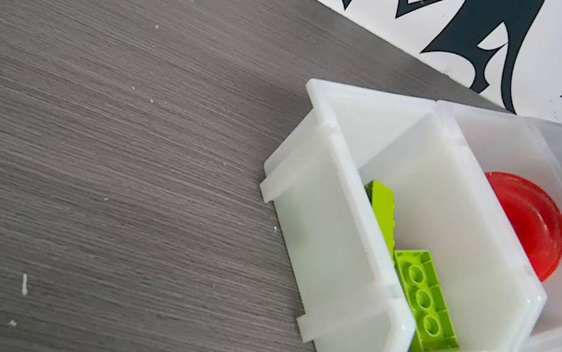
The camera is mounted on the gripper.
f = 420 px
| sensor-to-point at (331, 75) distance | 43.4 centimeters |
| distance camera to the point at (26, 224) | 20.1 centimeters |
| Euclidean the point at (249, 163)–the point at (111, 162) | 10.4 centimeters |
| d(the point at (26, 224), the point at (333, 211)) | 16.9 centimeters |
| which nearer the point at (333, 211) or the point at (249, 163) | The point at (333, 211) |
